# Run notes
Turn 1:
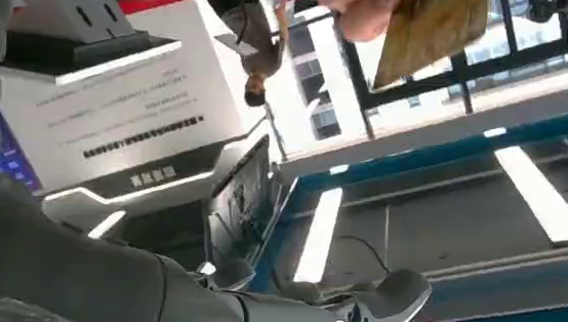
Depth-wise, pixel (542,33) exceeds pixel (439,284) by 7 ft.
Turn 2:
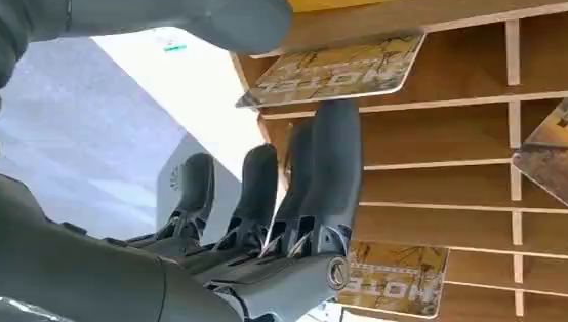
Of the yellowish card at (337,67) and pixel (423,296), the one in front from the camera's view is the yellowish card at (337,67).
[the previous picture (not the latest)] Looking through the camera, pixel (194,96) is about 16 ft away.
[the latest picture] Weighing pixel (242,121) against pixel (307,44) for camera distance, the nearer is pixel (307,44).
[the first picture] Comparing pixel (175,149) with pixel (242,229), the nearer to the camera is pixel (242,229).
